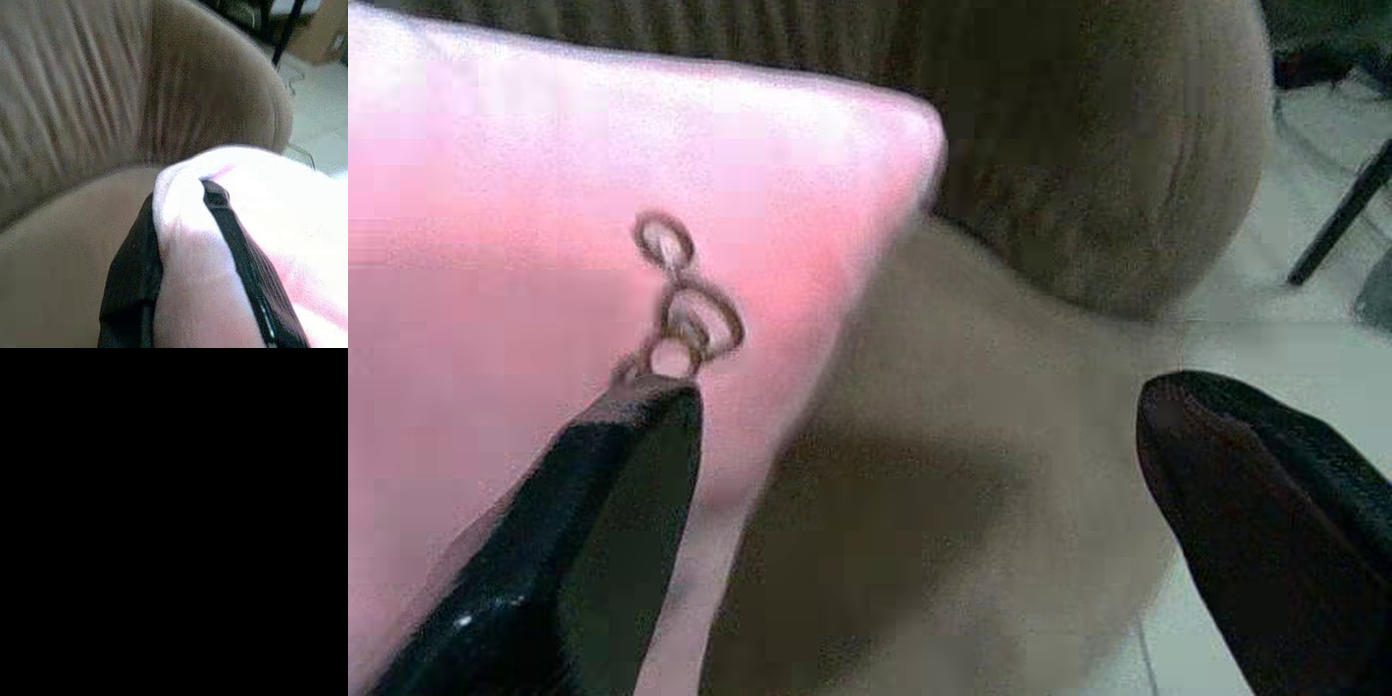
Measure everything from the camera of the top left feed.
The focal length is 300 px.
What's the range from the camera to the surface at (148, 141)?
64.5 cm
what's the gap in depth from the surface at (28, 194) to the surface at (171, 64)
7.6 cm
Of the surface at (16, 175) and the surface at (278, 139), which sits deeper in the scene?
the surface at (278, 139)
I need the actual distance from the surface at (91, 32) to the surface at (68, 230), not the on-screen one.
34.7 cm
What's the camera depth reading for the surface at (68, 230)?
51.0 cm
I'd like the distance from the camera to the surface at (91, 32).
49.8 cm
